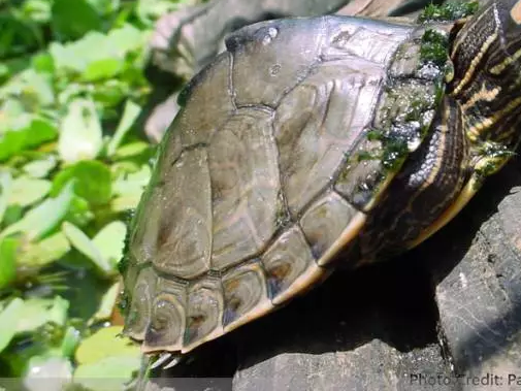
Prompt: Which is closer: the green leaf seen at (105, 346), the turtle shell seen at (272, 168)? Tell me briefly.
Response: Going with the turtle shell.

